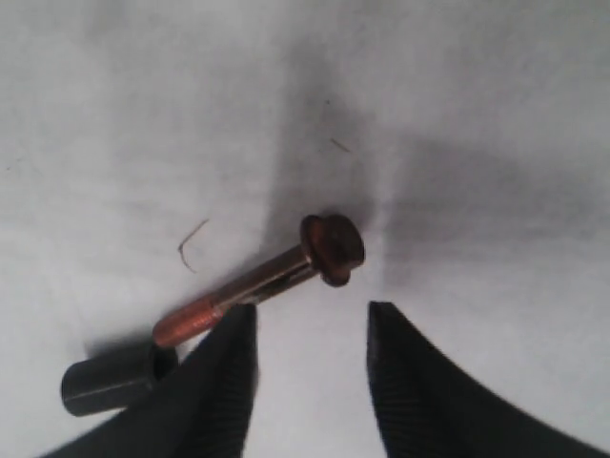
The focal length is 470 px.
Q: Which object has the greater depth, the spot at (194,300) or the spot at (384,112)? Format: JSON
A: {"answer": "spot at (194,300)"}
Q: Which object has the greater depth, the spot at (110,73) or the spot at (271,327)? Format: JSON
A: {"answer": "spot at (271,327)"}
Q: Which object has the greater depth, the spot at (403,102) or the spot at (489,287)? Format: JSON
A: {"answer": "spot at (489,287)"}
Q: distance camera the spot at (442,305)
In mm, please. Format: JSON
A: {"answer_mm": 161}
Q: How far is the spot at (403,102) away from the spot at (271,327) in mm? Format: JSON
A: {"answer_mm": 92}
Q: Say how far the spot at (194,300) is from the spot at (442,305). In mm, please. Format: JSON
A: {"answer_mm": 85}
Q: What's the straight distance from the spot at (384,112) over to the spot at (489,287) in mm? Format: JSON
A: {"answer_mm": 72}
